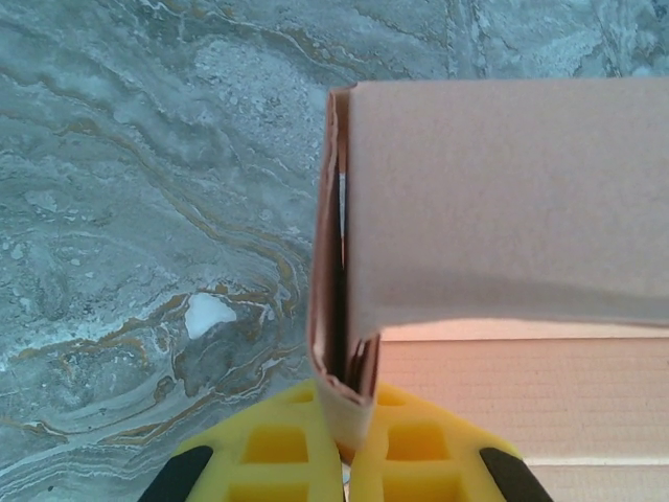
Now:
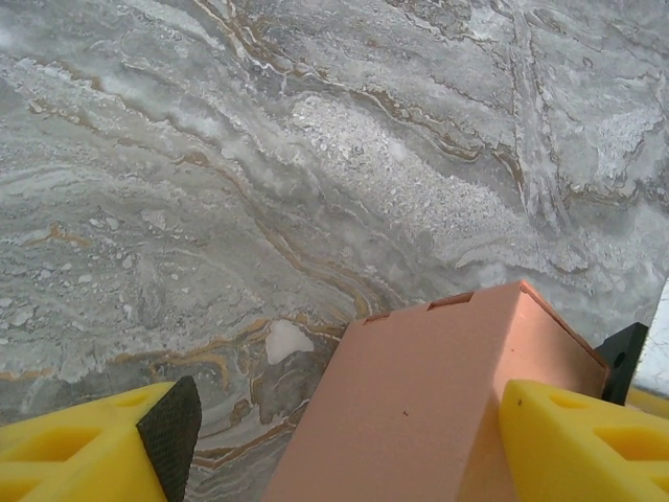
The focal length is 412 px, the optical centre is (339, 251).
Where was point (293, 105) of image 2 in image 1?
[195, 53]
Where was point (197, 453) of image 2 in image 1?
[122, 434]
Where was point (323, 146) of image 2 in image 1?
[233, 100]
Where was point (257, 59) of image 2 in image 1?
out of view
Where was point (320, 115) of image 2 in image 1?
[227, 63]
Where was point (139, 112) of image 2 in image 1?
[3, 74]
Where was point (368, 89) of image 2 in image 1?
[282, 27]
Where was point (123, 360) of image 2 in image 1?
[29, 355]
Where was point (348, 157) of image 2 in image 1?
[263, 110]
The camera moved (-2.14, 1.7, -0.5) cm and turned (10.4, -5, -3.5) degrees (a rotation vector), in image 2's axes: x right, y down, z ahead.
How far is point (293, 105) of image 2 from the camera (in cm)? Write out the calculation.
Same point in image 1: (195, 53)
Lens distortion: small
Corrected for the turn = (195, 53) rotated by (-10.4, 5, 3.5) degrees = (251, 136)
Disparity in x = 251 - 293 = -42 px
Pixels from centre = 251 - 339 = -88 px
Depth = (focal length · move right - pixels from centre · move ahead) / disparity = (412 · (-2.14) - (-88) · (-0.5)) / (-42) = (-881.68 - 44) / (-42) = -925.68 / (-42) = 22.0 cm
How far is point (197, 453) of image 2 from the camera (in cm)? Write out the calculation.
Same point in image 1: (122, 434)
Lens distortion: small
Corrected for the turn = (122, 434) rotated by (-10.4, 5, 3.5) degrees = (134, 507)
Disparity in x = 134 - 197 = -63 px
Pixels from centre = 134 - 339 = -205 px
Depth = (focal length · move right - pixels from centre · move ahead) / disparity = (412 · (-2.14) - (-205) · (-0.5)) / (-63) = (-881.68 - 102.5) / (-63) = -984.18 / (-63) = 15.6 cm
